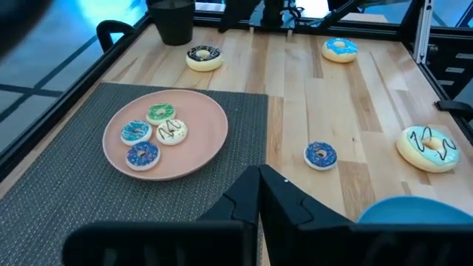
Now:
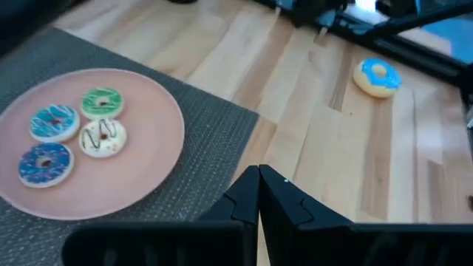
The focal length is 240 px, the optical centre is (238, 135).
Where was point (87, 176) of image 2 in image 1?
[171, 156]
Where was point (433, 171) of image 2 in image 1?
[403, 95]
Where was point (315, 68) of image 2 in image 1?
[293, 57]
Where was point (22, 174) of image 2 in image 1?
[133, 161]
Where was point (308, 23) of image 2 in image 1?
[277, 31]
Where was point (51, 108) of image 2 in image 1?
[131, 123]
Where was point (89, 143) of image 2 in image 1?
[166, 135]
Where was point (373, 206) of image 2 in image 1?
[369, 126]
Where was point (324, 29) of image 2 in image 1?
[290, 31]
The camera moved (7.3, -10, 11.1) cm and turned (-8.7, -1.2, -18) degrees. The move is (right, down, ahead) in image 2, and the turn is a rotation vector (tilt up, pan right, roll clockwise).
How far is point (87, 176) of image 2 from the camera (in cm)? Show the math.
Same point in image 1: (171, 156)
Lens distortion: small
Corrected for the turn = (171, 156) rotated by (8.7, 1.2, 18) degrees = (178, 99)
Disparity in x = 178 - 87 = 91 px
Pixels from centre = 178 - 238 = -60 px
Depth = (focal length * move right - pixels from centre * move ahead) / disparity = (240 * 7.3 - (-60) * 11.1) / 91 = (1752 - (-666)) / 91 = 2418 / 91 = 26.6 cm
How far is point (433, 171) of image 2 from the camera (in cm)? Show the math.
Same point in image 1: (403, 95)
Lens distortion: small
Corrected for the turn = (403, 95) rotated by (8.7, 1.2, 18) degrees = (424, 113)
Disparity in y = 113 - 171 = -58 px
Pixels from centre = 113 - 135 = -22 px
Depth = (focal length * move down - pixels from centre * move ahead) / disparity = (240 * (-10) - (-22) * 11.1) / (-58) = (-2400 - (-244.2)) / (-58) = -2155.8 / (-58) = 37.2 cm
